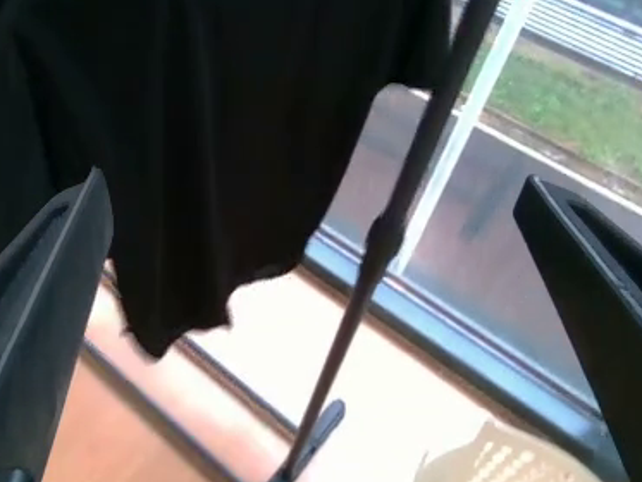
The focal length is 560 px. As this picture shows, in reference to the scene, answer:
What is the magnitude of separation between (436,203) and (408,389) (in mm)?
441

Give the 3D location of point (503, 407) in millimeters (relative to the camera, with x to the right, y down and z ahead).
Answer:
(417, 380, 1313)

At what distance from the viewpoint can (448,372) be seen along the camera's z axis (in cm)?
132.0

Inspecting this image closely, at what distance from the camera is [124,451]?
1.092m

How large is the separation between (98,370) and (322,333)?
1.672ft

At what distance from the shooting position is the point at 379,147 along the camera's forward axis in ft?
4.364

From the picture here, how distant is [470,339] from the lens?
1399mm

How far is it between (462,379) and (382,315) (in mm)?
231

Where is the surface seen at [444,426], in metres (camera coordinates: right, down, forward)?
(0.269, 0.402, 1.239)

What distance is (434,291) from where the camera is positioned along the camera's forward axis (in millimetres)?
1463

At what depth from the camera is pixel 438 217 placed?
138.8 centimetres

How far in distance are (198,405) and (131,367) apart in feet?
0.564

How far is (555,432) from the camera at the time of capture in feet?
4.270

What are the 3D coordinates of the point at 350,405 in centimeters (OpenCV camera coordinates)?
(6.4, 35.9, 123.0)

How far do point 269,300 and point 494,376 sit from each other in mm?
559

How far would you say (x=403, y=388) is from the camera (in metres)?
1.275

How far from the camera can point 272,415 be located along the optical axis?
117.5cm

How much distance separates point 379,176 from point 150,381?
0.724 metres
